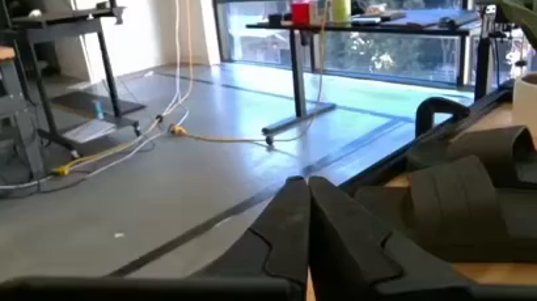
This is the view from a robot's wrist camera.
In gripper-forward terms, how far away is the black slide @ 476,223 from the tips? Still 0.205m.
You're looking through the wrist camera. How would you move to aim straight at the black slide @ 476,223? Correction is 0.161m to the right and 0.142m down.
